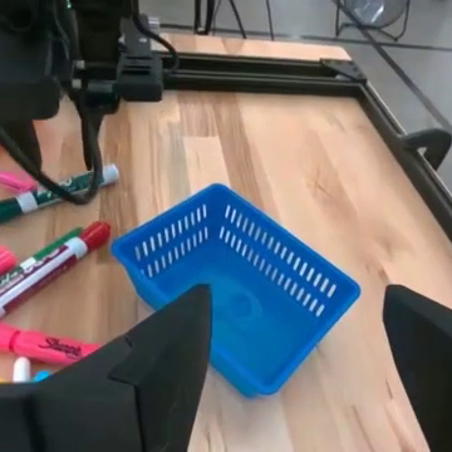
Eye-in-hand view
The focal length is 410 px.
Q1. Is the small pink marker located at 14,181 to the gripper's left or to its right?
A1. left

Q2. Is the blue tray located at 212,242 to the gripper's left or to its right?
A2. left

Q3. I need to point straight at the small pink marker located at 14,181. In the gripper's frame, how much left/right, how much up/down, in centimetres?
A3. 24.1 cm left / 3.6 cm down

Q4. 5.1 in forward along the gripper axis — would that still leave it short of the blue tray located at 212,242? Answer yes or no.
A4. yes

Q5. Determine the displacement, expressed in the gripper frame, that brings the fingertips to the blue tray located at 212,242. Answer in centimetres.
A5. 5.4 cm left / 8.7 cm down / 24.9 cm forward

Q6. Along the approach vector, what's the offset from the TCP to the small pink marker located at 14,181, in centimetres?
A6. around 27.5 cm

